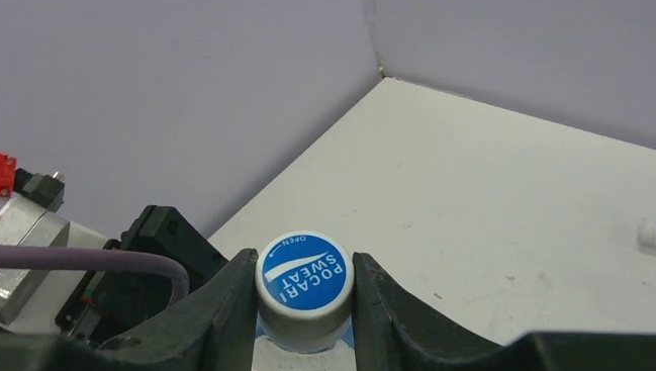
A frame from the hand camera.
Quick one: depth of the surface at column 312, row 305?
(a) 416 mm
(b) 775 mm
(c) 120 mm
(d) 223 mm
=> (c)
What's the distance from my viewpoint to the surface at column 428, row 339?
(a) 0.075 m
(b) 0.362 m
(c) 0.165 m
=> (a)
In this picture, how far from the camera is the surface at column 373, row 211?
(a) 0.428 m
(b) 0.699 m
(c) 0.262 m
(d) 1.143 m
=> (b)
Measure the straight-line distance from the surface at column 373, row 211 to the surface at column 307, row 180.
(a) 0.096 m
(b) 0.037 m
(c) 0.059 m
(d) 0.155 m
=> (d)
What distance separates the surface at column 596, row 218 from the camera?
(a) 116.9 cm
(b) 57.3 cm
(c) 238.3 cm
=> (b)
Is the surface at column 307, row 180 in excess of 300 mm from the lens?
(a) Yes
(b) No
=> (a)
